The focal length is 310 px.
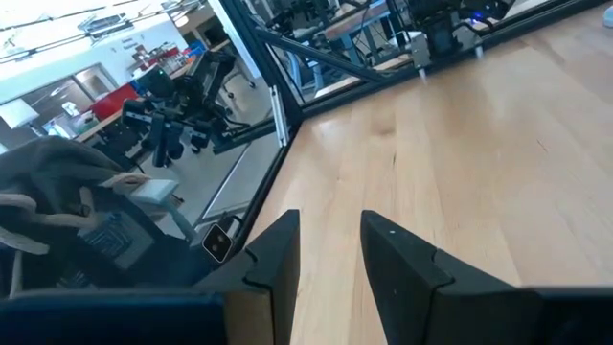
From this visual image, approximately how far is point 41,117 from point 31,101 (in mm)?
271

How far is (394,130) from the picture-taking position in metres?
0.52

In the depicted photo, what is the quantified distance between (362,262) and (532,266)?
14.8cm

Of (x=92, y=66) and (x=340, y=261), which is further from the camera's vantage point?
(x=92, y=66)

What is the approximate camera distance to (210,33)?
4.60 meters

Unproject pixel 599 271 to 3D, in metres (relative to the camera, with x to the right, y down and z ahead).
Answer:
(0.208, 0.071, 0.218)

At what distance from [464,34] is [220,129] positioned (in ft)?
2.06

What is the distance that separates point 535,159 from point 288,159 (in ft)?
1.37

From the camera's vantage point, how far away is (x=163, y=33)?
430.6cm

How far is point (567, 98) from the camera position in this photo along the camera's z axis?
14.82 inches

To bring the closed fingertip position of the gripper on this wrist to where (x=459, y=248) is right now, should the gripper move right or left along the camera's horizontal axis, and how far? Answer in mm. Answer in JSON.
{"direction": "right", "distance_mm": 132}

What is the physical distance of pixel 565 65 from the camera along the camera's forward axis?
43.0cm

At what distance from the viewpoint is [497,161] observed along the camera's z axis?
0.35 metres

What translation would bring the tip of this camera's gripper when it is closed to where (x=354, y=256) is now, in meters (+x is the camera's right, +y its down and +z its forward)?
(0.044, 0.075, 0.231)

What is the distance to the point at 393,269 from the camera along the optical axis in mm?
79

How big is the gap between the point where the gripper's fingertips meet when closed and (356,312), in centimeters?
21.1

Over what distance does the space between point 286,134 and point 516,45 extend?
0.47m

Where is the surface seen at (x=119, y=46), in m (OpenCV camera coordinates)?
(-2.417, -1.614, 4.004)

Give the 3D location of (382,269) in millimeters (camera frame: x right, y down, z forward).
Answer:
(21, 27, 86)

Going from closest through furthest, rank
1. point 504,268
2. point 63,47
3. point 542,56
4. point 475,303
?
point 475,303
point 504,268
point 542,56
point 63,47

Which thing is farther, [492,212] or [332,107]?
[332,107]

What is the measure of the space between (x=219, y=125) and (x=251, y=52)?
248 millimetres

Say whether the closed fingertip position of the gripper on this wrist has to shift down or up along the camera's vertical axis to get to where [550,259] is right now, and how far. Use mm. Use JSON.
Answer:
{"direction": "down", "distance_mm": 51}

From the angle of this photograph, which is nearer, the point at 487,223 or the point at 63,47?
the point at 487,223

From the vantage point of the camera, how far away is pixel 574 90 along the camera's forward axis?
38.2cm

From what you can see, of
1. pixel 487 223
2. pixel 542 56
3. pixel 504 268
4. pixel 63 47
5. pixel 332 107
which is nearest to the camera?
pixel 504 268

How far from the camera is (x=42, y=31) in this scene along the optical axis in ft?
11.53
